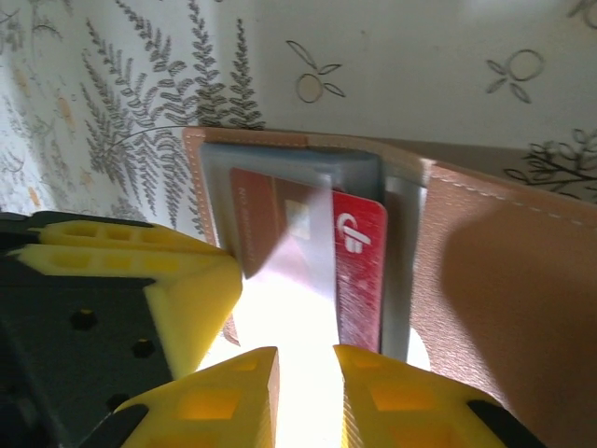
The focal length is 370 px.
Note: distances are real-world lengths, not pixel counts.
The distance from the spot at (470, 150) to the spot at (388, 381) is 5.2 centimeters.
Between the spot at (453, 258) and the spot at (20, 56), the greater distance from the camera belongs to the spot at (20, 56).
The spot at (388, 381) has a depth from the camera of 7.1 centimeters.
Between the spot at (34, 303) and the spot at (65, 411), the distance is 3.3 centimeters.
The spot at (188, 80) is farther from the camera than the spot at (470, 150) by 5.0 centimeters.
The camera depth at the spot at (65, 411) is 9.6 centimeters.
The z-distance from the camera to the spot at (34, 303) is 8.5 centimeters.
As the crow flies, the spot at (453, 258) to the spot at (188, 80) is 10.8 centimeters.
